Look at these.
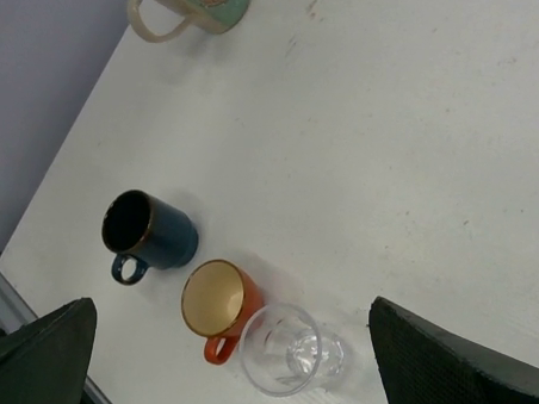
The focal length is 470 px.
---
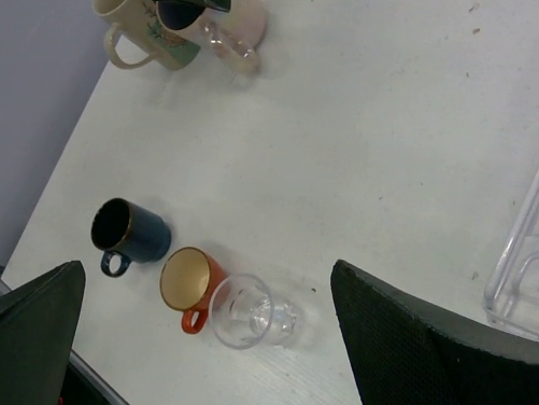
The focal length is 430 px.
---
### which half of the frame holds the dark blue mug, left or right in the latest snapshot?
left

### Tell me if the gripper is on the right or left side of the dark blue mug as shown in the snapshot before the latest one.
right

